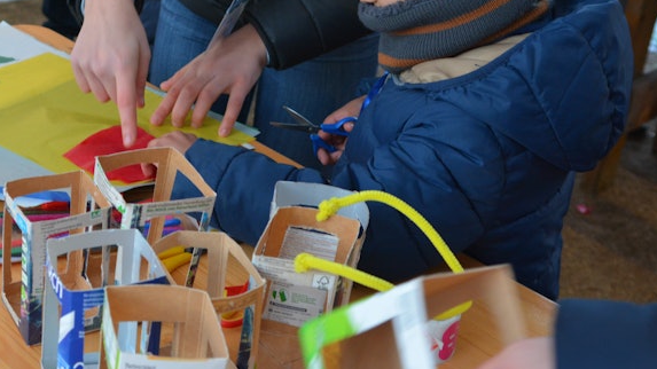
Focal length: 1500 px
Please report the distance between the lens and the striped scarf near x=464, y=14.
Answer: Approximately 1.35m
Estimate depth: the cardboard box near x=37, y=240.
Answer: Approximately 1.13m
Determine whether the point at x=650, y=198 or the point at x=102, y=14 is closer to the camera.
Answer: The point at x=102, y=14
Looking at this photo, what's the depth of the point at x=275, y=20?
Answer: Approximately 1.59m
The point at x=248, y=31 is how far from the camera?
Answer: Approximately 1.62m
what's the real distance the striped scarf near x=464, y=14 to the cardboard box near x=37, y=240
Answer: Approximately 0.46m
